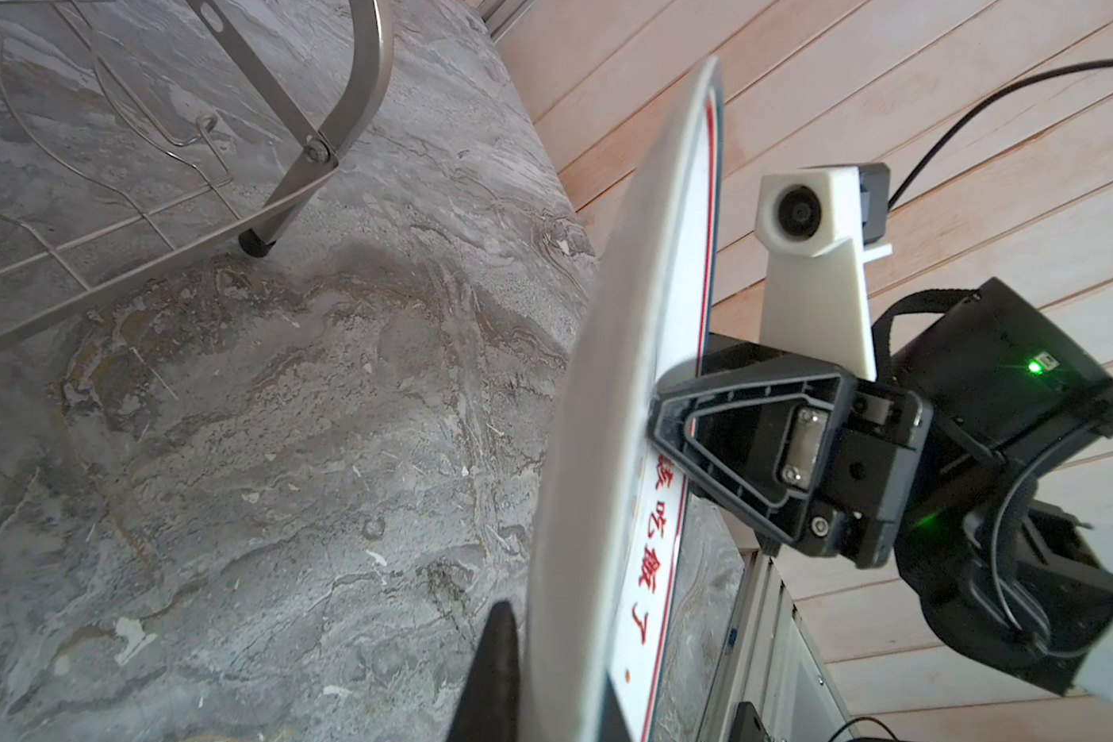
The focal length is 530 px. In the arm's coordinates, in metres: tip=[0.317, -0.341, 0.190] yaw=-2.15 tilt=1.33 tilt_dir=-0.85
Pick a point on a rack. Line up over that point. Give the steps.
Rack: pixel (50, 224)
Spot straight below the gripper: (174, 729)
Gap right in the image ≈ -0.113 m
Gap up in the image ≈ 0.145 m
Image right, in the arm's axes = (cos(yaw), sin(yaw)) = (cos(-2.15), sin(-2.15)) = (-0.547, -0.837)
Image up, in the arm's axes = (-sin(yaw), cos(yaw)) = (0.837, -0.547)
Move = gap right × image right + gap up × image up = -0.113 × (-0.547, -0.837) + 0.145 × (0.837, -0.547) = (0.183, 0.015) m
New position = tip + move = (0.317, -0.341) + (0.183, 0.015) = (0.500, -0.326) m
Distance to move = √(0.183² + 0.015²) = 0.184 m
Lined up to begin with (within 0.02 m)? 0.184 ≥ 0.02, so no
